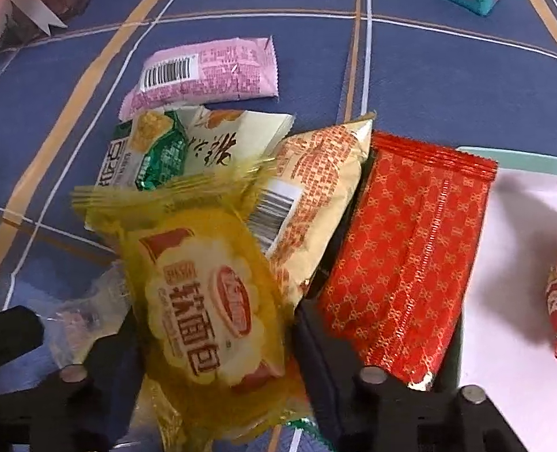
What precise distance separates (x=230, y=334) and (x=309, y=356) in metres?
0.023

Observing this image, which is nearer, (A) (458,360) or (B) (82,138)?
(A) (458,360)

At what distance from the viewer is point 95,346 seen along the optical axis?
8.5cm

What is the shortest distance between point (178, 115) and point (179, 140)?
1.5 cm

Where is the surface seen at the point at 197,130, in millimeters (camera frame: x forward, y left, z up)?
(199, 47, 56)

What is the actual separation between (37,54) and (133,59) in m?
0.176

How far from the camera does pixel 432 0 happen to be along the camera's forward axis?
0.260m

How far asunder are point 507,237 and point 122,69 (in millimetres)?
310

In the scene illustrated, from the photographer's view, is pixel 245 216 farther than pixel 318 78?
No

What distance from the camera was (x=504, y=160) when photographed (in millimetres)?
158

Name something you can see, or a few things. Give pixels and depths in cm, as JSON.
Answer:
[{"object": "pink packet", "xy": [207, 76], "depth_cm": 20.1}, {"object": "red packet", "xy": [403, 263], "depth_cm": 13.4}, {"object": "cream-orange packet", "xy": [317, 200], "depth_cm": 14.8}, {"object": "yellow soft-bread packet", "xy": [207, 297], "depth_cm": 9.7}]

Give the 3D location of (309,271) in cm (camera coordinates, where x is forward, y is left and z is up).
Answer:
(13.5, -1.2, -1.7)

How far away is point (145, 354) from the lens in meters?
0.095

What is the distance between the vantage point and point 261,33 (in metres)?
0.255

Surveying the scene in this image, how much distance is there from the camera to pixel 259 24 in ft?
0.858

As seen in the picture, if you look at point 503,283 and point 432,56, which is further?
point 432,56

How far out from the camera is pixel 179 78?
0.201 metres

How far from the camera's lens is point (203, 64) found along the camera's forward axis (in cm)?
20.1
